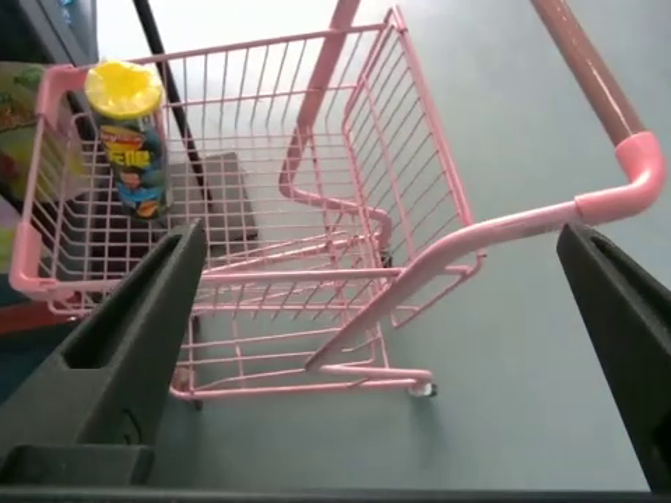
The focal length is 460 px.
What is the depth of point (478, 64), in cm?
169.8
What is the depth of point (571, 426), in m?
1.193
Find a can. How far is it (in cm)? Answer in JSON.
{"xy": [125, 88], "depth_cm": 44.9}
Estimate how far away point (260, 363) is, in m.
1.122
